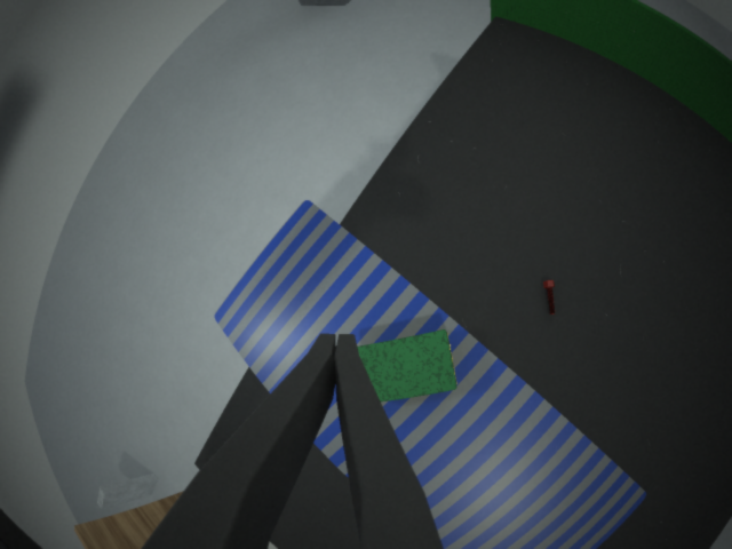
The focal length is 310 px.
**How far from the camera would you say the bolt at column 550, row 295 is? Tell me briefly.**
I'd estimate 12.7 inches.

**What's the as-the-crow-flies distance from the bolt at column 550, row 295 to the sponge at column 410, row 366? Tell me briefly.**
It comes to 7.4 inches.

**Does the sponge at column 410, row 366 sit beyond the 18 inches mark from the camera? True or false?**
false

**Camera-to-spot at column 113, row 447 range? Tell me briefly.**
The spot at column 113, row 447 sits about 64.0 inches away.

